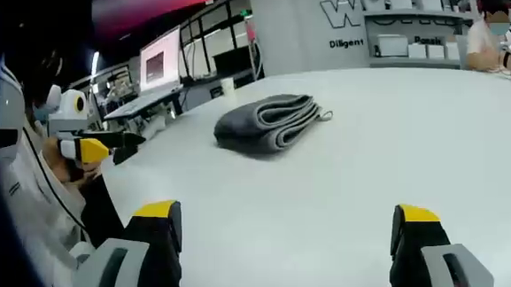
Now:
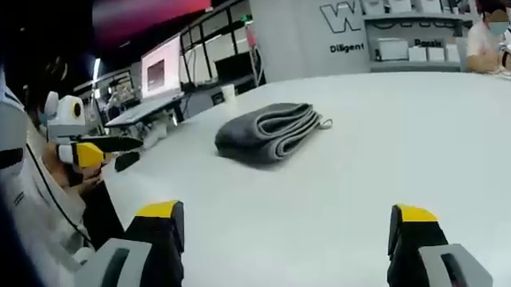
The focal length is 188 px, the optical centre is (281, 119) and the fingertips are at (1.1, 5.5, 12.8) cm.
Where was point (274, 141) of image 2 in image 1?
[274, 131]
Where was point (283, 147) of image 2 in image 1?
[283, 137]
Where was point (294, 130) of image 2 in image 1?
[294, 121]
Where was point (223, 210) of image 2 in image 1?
[223, 201]
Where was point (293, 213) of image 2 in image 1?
[294, 203]
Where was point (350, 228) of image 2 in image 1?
[351, 221]
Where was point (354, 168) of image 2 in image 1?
[355, 160]
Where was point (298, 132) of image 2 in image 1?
[298, 123]
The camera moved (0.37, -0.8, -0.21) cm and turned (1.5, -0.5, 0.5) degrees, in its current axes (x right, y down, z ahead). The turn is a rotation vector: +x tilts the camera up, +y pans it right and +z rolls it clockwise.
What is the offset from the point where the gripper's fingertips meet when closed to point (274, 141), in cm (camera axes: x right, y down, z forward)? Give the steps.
In image 1: (274, 131)
Lens distortion: small
Corrected for the turn = (274, 131) rotated by (-1.5, 0.5, -0.5) degrees = (276, 136)
Disparity in y = 136 - 141 = -5 px, too small to triangulate
Depth ≈ 30.9 cm
Right of the camera = (x - centre x) · depth / focal length = (274 - 281) · 30.9 / 188 = -1.2 cm
Down from the camera = (y - centre y) · depth / focal length = (141 - 119) · 30.9 / 188 = 3.6 cm
Offset = (right, down, depth) - fingertips = (-1.2, 3.6, 30.9) - (1.1, 5.5, 12.8) = (-2.3, -1.9, 18.1) cm
Between the fingers? no
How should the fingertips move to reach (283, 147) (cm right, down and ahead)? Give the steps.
In image 1: (283, 137)
Lens distortion: small
Corrected for the turn = (283, 137) rotated by (-1.5, 0.5, -0.5) degrees = (285, 142)
Disparity in y = 142 - 147 = -5 px, too small to triangulate
Depth ≈ 32.6 cm
Right of the camera ≈ 0.3 cm
Down from the camera ≈ 5.0 cm
Offset = (right, down, depth) - fingertips = (0.3, 5.0, 32.6) - (1.1, 5.5, 12.8) = (-0.8, -0.5, 19.8) cm
Between the fingers? no
